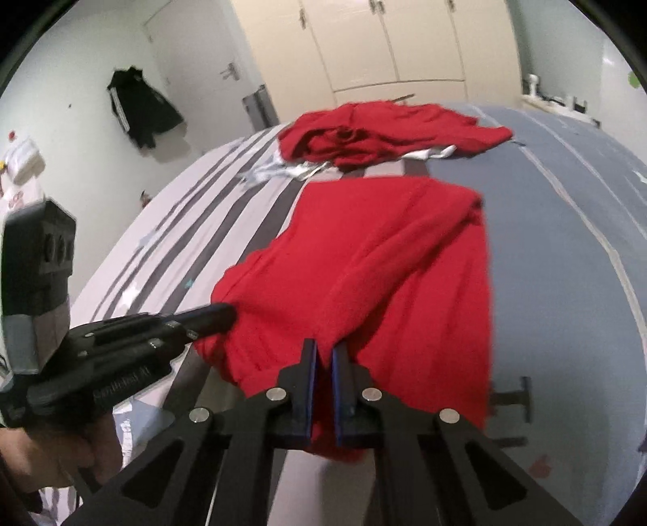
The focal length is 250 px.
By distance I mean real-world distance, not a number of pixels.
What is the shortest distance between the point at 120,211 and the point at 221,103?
1345 mm

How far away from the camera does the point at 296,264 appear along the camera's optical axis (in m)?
0.185

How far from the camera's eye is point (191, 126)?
1996 mm

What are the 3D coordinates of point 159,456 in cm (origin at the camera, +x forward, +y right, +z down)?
(4.5, -4.6, 4.9)

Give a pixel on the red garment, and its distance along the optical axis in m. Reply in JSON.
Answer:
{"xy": [384, 275], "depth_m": 0.153}

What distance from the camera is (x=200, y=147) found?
2192 mm

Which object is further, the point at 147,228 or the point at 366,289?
the point at 147,228

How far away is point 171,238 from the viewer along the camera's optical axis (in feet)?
1.455

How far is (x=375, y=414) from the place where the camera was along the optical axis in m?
0.071

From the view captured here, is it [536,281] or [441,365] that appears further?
[536,281]

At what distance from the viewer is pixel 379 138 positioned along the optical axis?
14.71 inches

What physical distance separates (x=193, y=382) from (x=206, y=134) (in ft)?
8.851

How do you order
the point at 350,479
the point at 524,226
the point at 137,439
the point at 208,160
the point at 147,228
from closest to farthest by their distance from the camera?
1. the point at 350,479
2. the point at 137,439
3. the point at 524,226
4. the point at 147,228
5. the point at 208,160

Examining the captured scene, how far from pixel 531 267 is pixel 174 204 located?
0.800 metres

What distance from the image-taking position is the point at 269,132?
0.821 metres

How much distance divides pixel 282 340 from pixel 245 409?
0.255 feet

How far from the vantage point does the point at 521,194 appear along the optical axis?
0.253m

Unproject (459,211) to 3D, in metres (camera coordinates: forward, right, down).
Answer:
(0.193, 0.120, -0.061)
